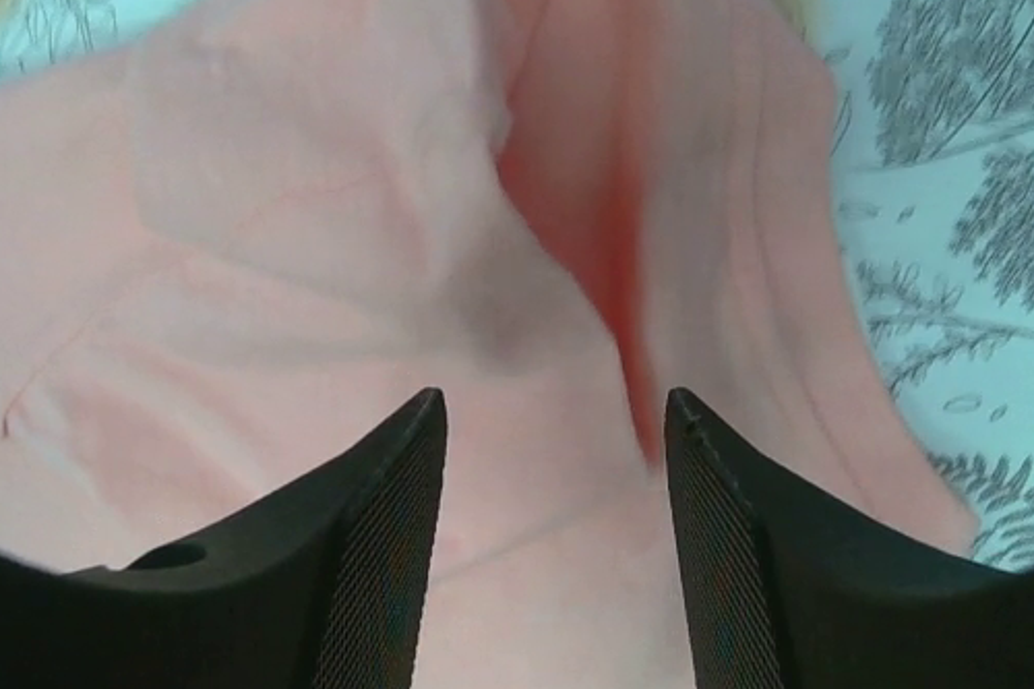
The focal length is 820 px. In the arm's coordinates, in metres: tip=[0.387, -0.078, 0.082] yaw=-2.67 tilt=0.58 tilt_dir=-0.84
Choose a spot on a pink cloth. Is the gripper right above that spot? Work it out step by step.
Pink cloth: pixel (489, 147)
Spot straight below the gripper: (594, 304)
Gap right in the picture ≈ -0.023 m
Gap up in the picture ≈ 0.040 m
Picture right, in the arm's axes = (cos(yaw), sin(yaw)) = (cos(-2.67), sin(-2.67)) = (-0.891, -0.454)
Picture up, in the arm's axes = (-sin(yaw), cos(yaw)) = (0.454, -0.891)
Move = gap right × picture right + gap up × picture up = -0.023 × (-0.891, -0.454) + 0.040 × (0.454, -0.891) = (0.039, -0.025) m
New position = tip + move = (0.387, -0.078) + (0.039, -0.025) = (0.426, -0.103) m
Distance to move = √(0.039² + (-0.025)²) = 0.046 m
Lined up (within 0.02 m)? 0.046 ≥ 0.02, so no
